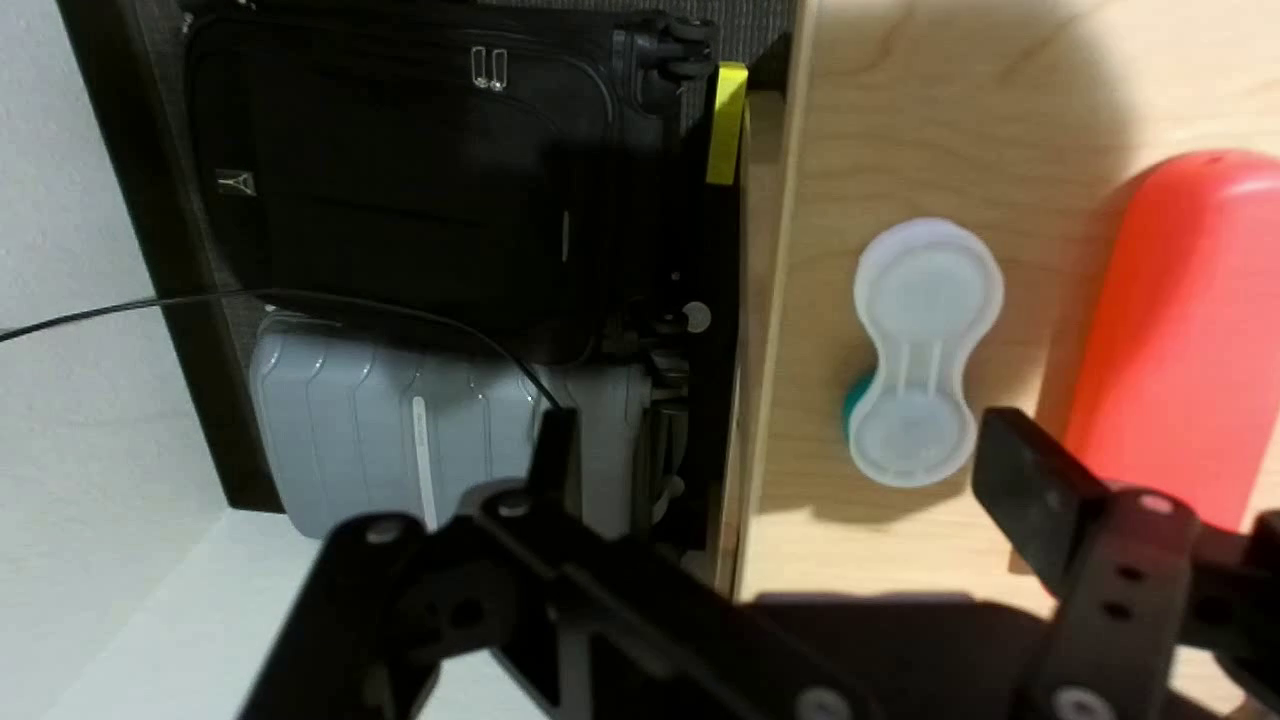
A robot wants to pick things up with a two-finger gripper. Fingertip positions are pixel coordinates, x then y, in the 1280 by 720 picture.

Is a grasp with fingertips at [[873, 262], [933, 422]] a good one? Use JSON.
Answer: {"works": false, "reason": "too_narrow"}

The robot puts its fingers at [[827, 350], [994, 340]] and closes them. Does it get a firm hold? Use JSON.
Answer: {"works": true}

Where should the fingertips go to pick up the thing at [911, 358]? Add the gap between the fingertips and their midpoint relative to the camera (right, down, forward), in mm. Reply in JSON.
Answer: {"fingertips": [[804, 341], [1008, 351]], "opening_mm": 48, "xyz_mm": [63, -4, 177]}

